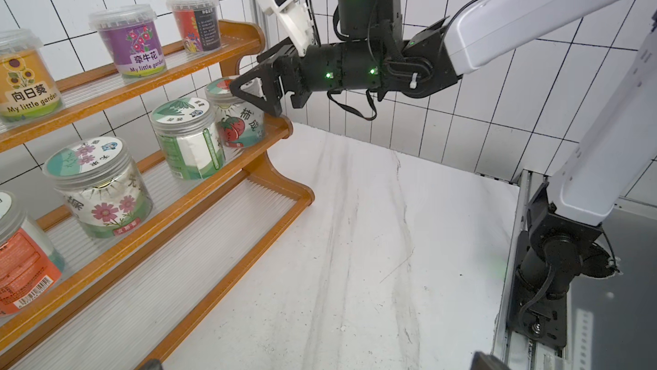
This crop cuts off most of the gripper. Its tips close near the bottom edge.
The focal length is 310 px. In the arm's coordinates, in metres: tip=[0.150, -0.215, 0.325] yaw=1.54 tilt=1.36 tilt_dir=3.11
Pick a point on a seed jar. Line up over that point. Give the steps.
Seed jar: at (238, 127)
Spot straight below the gripper: below the image
Error right in the image ≈ -0.112 m
Error up in the image ≈ 0.381 m
Image right, in the arm's axes = (cos(yaw), sin(yaw)) = (cos(1.54), sin(1.54)) = (0.031, 1.000)
Image up, in the arm's axes = (-sin(yaw), cos(yaw)) = (-1.000, 0.031)
Move = error right × image right + error up × image up = -0.112 × (0.031, 1.000) + 0.381 × (-1.000, 0.031) = (-0.384, -0.100) m
New position = tip + move = (0.150, -0.215) + (-0.384, -0.100) = (-0.234, -0.315) m
Distance to move = √((-0.384)² + (-0.100)²) = 0.397 m
Lined up before the move (within 0.02 m)? 0.397 ≥ 0.02, so no
